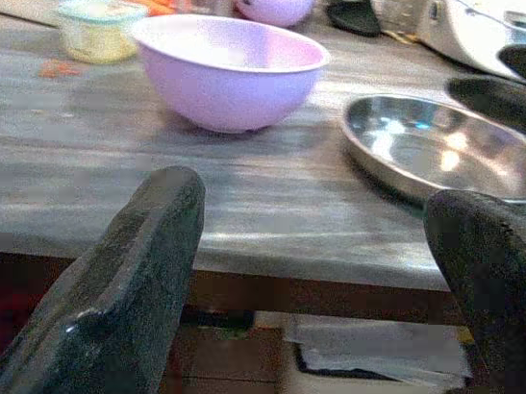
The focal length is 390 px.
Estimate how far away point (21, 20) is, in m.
0.454
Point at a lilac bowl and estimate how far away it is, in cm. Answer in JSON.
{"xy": [235, 75], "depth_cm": 24.3}
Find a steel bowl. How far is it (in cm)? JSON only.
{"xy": [420, 146], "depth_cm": 32.0}
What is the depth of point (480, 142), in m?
0.327
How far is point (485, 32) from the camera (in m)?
0.576
